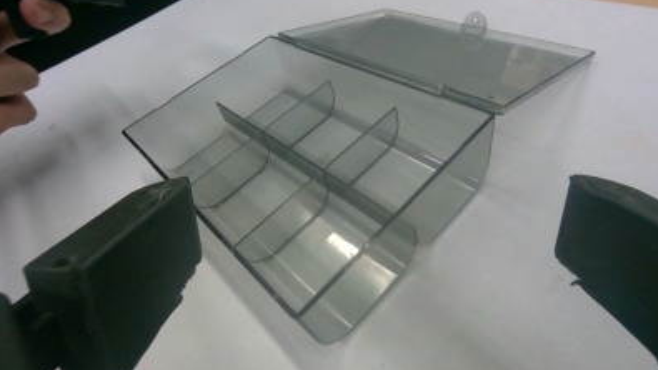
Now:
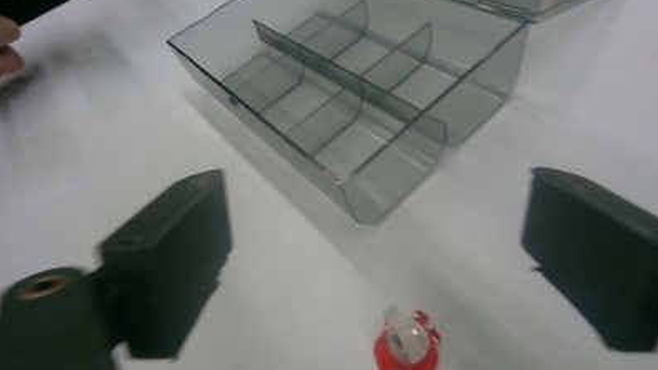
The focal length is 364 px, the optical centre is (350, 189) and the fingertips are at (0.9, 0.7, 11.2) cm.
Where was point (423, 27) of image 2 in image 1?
[390, 112]
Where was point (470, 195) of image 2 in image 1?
[446, 302]
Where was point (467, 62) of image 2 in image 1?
[436, 147]
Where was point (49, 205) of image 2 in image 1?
out of view
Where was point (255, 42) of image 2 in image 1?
[220, 123]
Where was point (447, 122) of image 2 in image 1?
[416, 226]
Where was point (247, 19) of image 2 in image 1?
[211, 100]
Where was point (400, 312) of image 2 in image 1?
out of view
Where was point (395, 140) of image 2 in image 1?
[361, 256]
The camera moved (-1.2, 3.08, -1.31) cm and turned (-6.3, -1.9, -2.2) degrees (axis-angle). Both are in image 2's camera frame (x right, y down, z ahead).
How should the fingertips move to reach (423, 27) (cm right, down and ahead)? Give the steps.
In image 1: (390, 112)
Lens distortion: small
With the camera's turn undone = (390, 112) rotated by (6.3, 1.9, 2.2) degrees = (407, 70)
Shift in y = 70 − 27 = 43 px
Pixels from centre = 70 − 189 = -119 px
Depth = (focal length × move down − pixels from centre × move ahead) ÷ shift = (364 × 3.08 − (-119) × (-1.31)) ÷ 43 = (1121.12 − 155.89) ÷ 43 = 965.23 ÷ 43 = 22.4 cm
Right of the camera = (x − centre x) × depth ÷ focal length = (423 − 350) × 22.4 ÷ 364 = 4.5 cm
Down from the camera = (y − centre y) × depth ÷ focal length = (27 − 189) × 22.4 ÷ 364 = -10.0 cm
From the fingertips = (right, down, depth) − fingertips = (4.5, -10.0, 22.4) − (0.9, 0.7, 11.2) = (3.6, -10.7, 11.2) cm
If I closed now, would that point be between the fingertips? no
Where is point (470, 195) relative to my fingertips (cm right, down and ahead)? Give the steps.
In image 1: (446, 302)
Lens distortion: small
With the camera's turn undone = (446, 302) rotated by (6.3, 1.9, 2.2) degrees = (453, 264)
Shift in y = 264 − 195 = 69 px
Pixels from centre = 264 − 189 = 75 px
Depth = (focal length × move down − pixels from centre × move ahead) ÷ shift = (364 × 3.08 − 75 × (-1.31)) ÷ 69 = (1121.12 − (-98.25)) ÷ 69 = 1219.37 ÷ 69 = 17.7 cm
Right of the camera = (x − centre x) × depth ÷ focal length = (470 − 350) × 17.7 ÷ 364 = 5.8 cm
Down from the camera = (y − centre y) × depth ÷ focal length = (195 − 189) × 17.7 ÷ 364 = 0.3 cm
From the fingertips = (right, down, depth) − fingertips = (5.8, 0.3, 17.7) − (0.9, 0.7, 11.2) = (4.9, -0.4, 6.5) cm
If I closed now, would that point be between the fingertips? no
